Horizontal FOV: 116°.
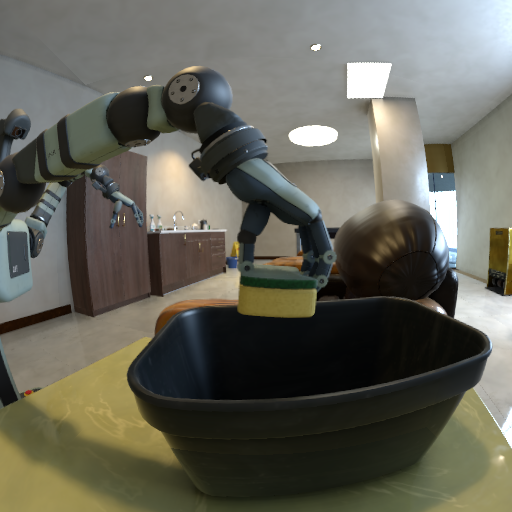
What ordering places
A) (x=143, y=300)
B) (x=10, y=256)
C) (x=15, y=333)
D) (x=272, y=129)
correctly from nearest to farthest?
(x=10, y=256)
(x=15, y=333)
(x=143, y=300)
(x=272, y=129)

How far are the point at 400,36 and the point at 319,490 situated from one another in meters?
3.21

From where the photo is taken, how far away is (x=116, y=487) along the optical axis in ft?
0.57

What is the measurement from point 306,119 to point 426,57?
2517 millimetres

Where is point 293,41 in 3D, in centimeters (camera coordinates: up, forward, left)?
(226.7, 197.9, -39.6)

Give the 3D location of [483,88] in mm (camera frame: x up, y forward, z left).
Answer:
(2336, 1925, -3173)

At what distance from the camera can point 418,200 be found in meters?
2.99

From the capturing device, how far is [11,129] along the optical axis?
0.40m

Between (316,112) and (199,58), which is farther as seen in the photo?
(316,112)

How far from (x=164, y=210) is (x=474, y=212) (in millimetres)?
5921

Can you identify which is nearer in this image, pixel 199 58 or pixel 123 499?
pixel 123 499

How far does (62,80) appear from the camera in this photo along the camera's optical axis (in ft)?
6.22

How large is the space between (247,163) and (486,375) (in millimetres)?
1767

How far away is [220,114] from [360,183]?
23.755 feet

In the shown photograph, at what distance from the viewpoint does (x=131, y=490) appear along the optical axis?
0.573ft

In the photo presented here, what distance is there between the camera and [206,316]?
1.165ft

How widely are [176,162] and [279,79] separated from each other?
251.8 cm

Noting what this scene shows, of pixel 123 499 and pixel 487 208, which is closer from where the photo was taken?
pixel 123 499

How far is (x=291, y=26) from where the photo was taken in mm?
1736

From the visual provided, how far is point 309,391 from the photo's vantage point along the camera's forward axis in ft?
1.16

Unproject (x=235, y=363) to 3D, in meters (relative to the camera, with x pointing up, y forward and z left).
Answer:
(-0.161, 0.355, 0.031)

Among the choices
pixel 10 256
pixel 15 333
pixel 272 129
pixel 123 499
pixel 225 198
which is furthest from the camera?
pixel 225 198

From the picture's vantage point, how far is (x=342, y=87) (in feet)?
9.42
